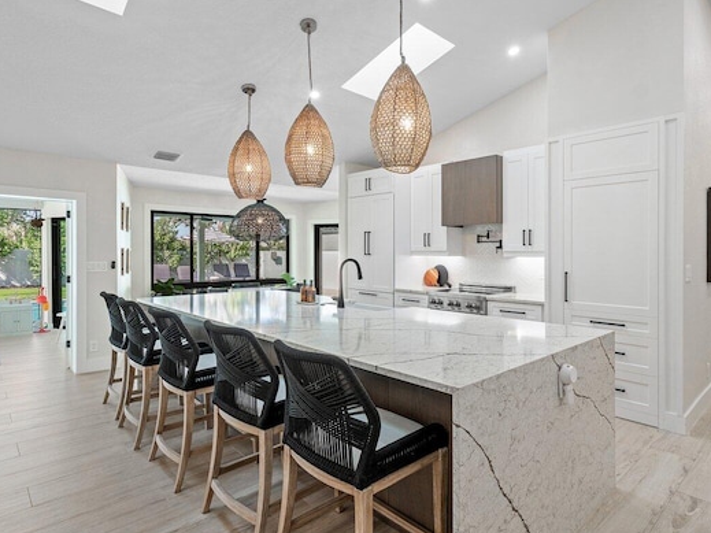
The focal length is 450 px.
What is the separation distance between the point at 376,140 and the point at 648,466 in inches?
98.4

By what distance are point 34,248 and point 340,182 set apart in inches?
247

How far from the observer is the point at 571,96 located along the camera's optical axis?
355 cm

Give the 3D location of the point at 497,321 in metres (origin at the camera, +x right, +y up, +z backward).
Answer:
(0.82, -0.32, -2.52)

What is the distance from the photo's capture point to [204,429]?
11.1 feet

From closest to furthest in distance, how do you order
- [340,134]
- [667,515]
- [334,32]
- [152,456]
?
[667,515]
[152,456]
[334,32]
[340,134]

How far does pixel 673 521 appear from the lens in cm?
202

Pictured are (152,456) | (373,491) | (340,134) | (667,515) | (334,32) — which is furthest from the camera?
(340,134)

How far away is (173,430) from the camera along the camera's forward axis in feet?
11.1

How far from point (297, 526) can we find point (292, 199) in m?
8.04

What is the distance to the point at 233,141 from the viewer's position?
205 inches

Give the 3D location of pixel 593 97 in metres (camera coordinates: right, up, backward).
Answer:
(1.90, 1.34, -3.41)

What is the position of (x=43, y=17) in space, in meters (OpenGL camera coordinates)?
(-2.05, 1.64, -3.08)

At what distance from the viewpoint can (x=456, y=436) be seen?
141 cm

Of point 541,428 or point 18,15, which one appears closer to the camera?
point 541,428

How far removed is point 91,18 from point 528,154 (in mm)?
3732

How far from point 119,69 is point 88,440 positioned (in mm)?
2819

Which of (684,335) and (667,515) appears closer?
(667,515)

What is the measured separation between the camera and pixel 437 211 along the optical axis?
16.8 feet

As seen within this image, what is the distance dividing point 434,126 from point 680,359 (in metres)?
3.61

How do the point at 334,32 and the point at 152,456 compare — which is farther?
the point at 334,32

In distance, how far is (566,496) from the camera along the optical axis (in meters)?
1.91

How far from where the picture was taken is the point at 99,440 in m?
3.24
